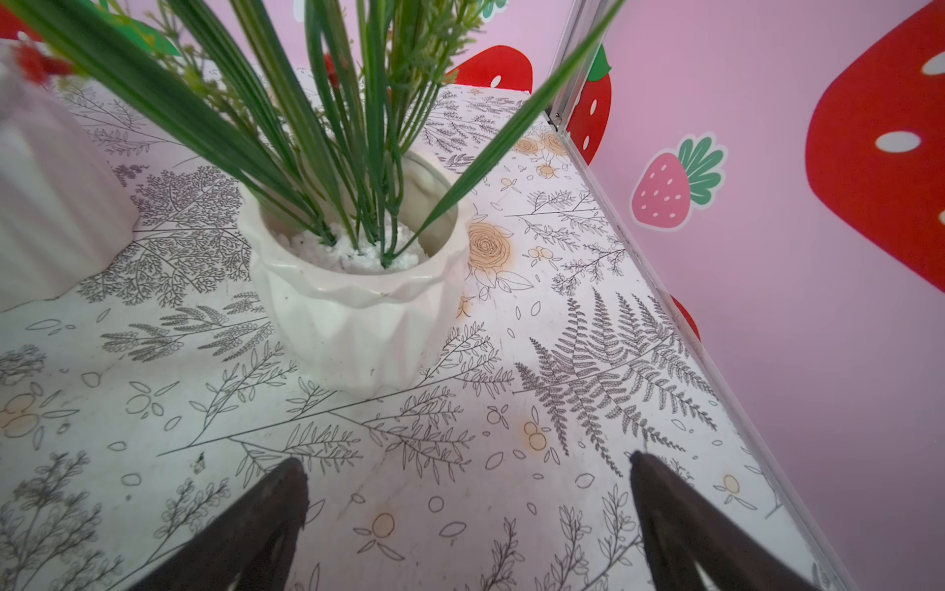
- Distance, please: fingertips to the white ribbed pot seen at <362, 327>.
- 5.8 centimetres.
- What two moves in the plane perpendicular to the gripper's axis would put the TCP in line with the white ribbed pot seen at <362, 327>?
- Left 3.8 centimetres, up 2.5 centimetres.
